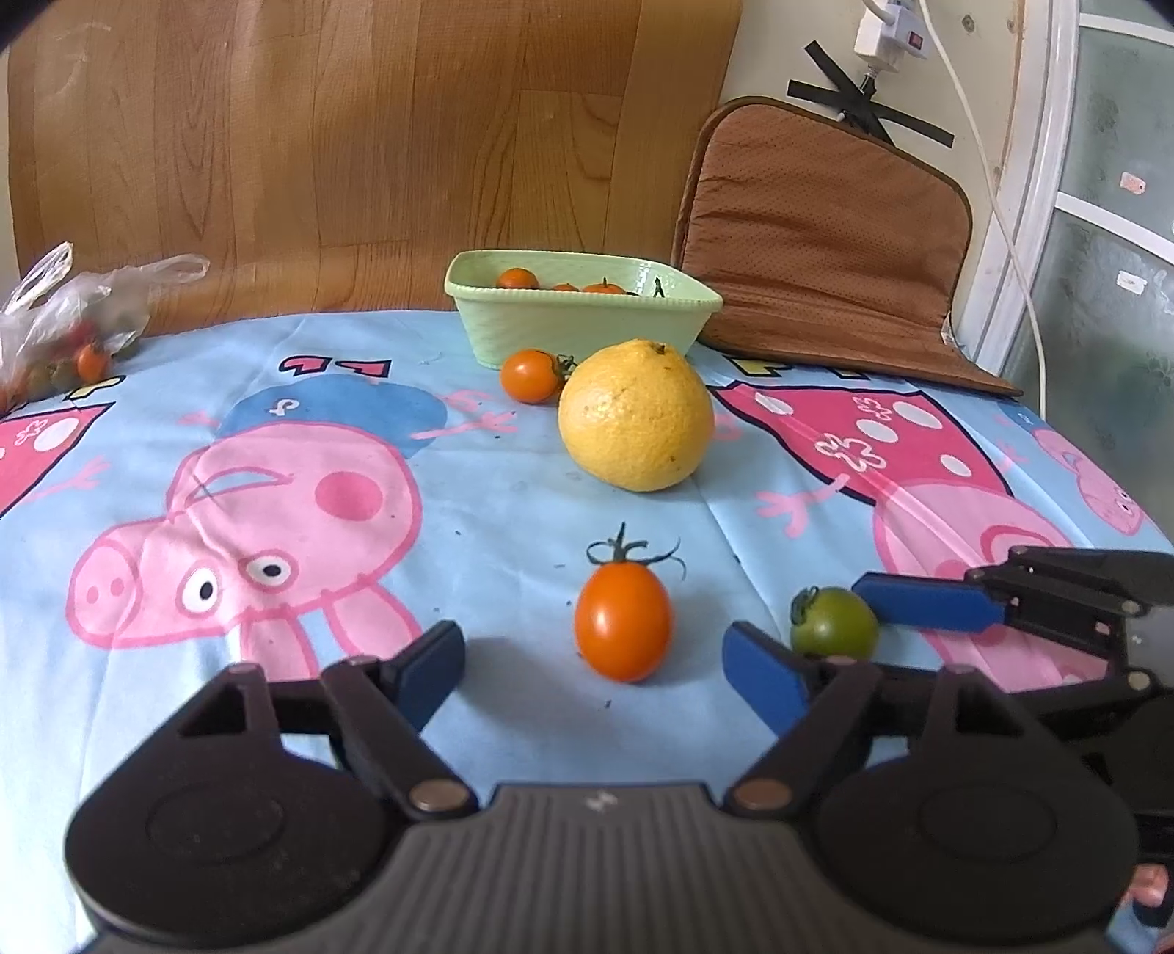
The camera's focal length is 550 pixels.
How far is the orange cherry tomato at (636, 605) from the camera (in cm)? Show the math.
Real size ≈ 2.6 cm
Endpoints: (579, 597), (672, 610)
Size in pixels = √((672 − 579)² + (610 − 597)²) = 94 px
Depth = focal length × real size ÷ size in pixels = 550 × 2.6 ÷ 94 = 15.2 cm
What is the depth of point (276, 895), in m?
0.04
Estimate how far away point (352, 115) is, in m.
0.33
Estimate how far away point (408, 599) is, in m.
0.17
